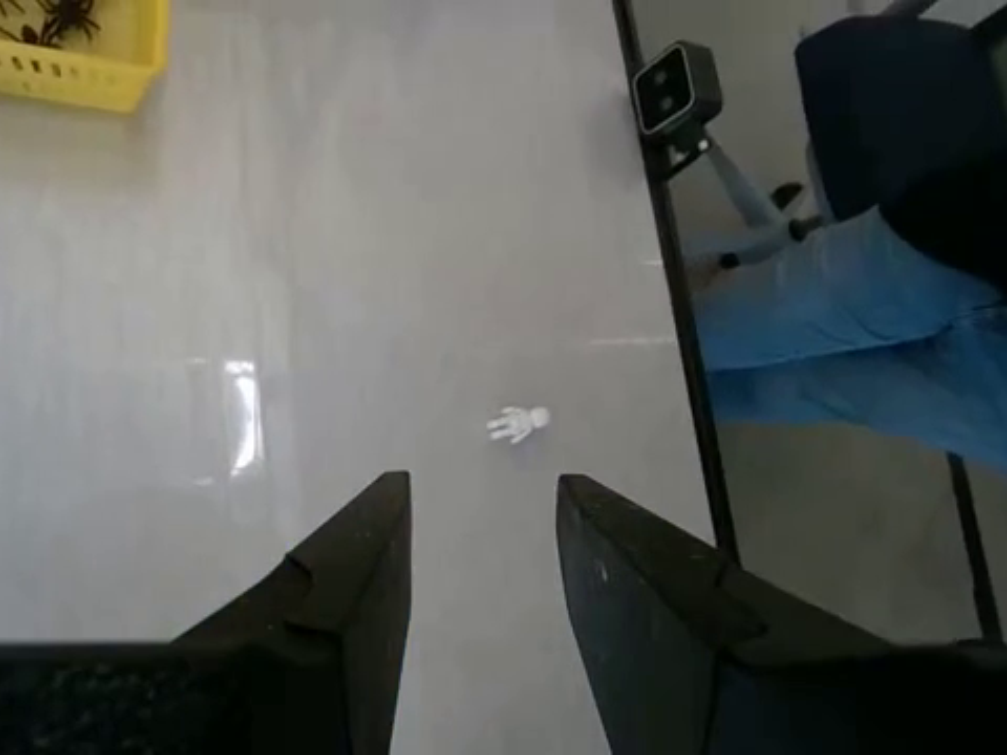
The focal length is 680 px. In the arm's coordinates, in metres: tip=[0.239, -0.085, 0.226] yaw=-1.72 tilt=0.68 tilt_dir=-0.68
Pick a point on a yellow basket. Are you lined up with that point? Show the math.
Yellow basket: pixel (95, 74)
Where the gripper would land, going straight down: (263, 528)
Error right in the image ≈ -0.087 m
Error up in the image ≈ 0.184 m
Image right, in the arm's axes = (cos(yaw), sin(yaw)) = (cos(-1.72), sin(-1.72)) = (-0.149, -0.989)
Image up, in the arm's axes = (-sin(yaw), cos(yaw)) = (0.989, -0.149)
Move = error right × image right + error up × image up = -0.087 × (-0.149, -0.989) + 0.184 × (0.989, -0.149) = (0.195, 0.059) m
Goal = tip + move = (0.239, -0.085) + (0.195, 0.059) = (0.434, -0.026) m
Distance to move = √(0.195² + 0.059²) = 0.204 m
Lined up (within 0.02 m)? 0.204 ≥ 0.02, so no
